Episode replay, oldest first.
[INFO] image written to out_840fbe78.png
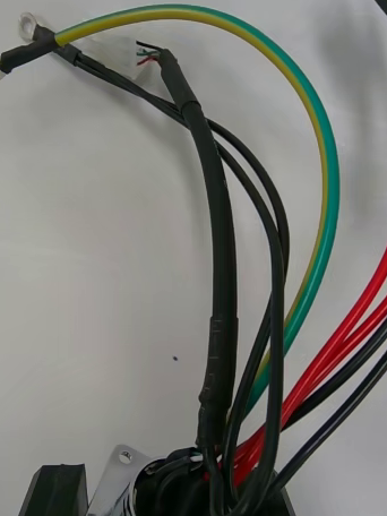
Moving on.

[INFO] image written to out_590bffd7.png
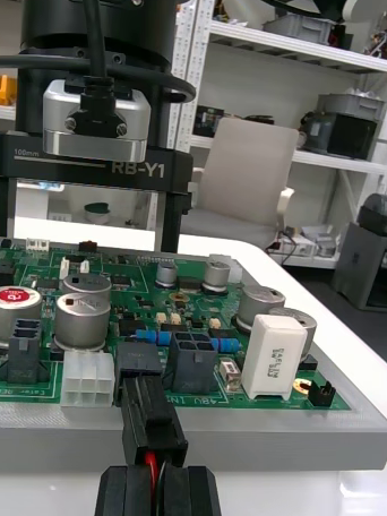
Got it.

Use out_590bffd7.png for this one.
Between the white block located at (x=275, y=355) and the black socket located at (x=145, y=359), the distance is 3.9 centimetres.
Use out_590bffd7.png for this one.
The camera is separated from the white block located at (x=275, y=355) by 13.4 centimetres.
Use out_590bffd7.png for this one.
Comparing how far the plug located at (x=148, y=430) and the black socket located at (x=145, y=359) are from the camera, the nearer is the plug.
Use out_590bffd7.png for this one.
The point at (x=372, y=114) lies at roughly 280.7 centimetres from the camera.
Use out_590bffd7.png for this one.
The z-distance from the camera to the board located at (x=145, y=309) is 18.7 centimetres.
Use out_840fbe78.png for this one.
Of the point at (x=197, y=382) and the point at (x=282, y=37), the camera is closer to the point at (x=282, y=37).
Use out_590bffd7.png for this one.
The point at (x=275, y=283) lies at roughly 74.2 centimetres from the camera.
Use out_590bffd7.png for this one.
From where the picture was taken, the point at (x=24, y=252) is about 23.0 centimetres away.
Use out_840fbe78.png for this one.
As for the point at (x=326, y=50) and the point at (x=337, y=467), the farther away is the point at (x=337, y=467).
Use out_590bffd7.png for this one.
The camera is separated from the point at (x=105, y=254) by 24.8 centimetres.
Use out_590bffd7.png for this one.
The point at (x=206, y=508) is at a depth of 8.8 centimetres.
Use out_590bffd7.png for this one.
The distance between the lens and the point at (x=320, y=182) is 324.8 centimetres.
